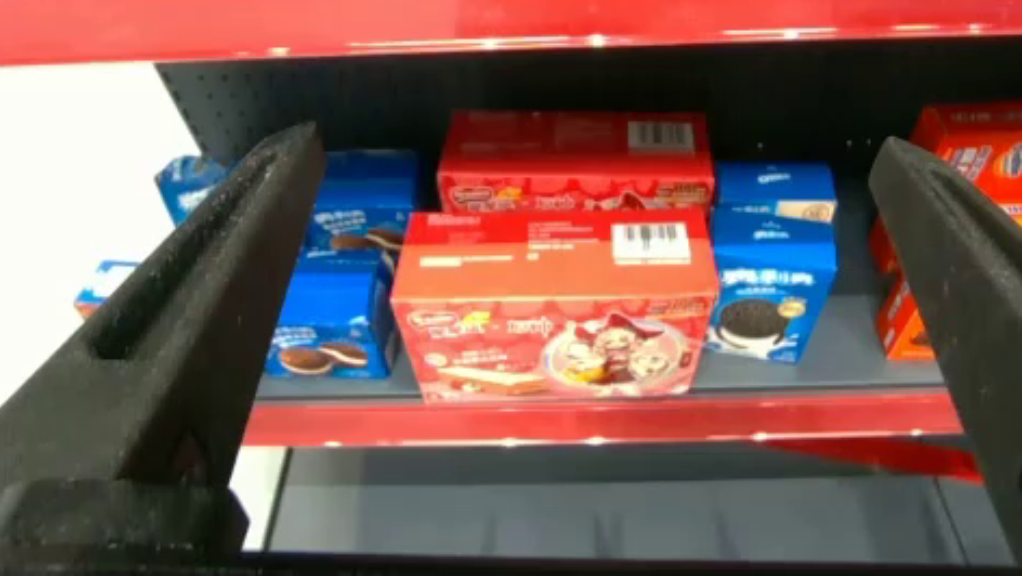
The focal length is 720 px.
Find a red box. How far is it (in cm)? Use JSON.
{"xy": [553, 304], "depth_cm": 48.9}
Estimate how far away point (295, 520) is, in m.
0.897
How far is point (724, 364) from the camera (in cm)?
60.5
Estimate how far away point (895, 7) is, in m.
0.303
